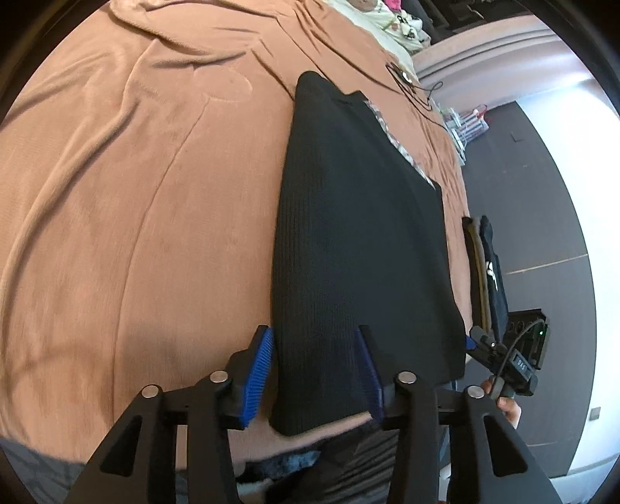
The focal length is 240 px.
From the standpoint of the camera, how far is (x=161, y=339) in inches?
3.57

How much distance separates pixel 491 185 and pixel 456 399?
5.912ft

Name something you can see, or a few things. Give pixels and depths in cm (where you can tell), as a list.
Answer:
- tan bedspread (136,217): 9.2 cm
- black garment (360,248)

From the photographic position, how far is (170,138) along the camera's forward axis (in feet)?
0.366

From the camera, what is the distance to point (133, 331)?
0.082 meters

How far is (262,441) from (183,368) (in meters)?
0.068

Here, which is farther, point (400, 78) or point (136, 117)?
point (400, 78)

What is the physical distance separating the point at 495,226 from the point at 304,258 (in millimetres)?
1640

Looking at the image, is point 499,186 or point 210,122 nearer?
point 210,122

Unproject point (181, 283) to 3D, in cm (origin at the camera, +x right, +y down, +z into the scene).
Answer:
(-6.3, 0.7, 10.4)

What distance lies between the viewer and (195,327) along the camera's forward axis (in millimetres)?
104

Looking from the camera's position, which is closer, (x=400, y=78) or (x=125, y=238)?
(x=125, y=238)

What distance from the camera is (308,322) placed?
0.131 m

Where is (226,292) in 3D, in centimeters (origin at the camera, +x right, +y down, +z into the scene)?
(-4.4, 1.3, 12.0)

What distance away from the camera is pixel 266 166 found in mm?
158

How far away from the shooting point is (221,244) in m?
0.124

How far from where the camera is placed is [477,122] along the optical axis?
1189 mm

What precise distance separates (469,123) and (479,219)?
1.382 metres
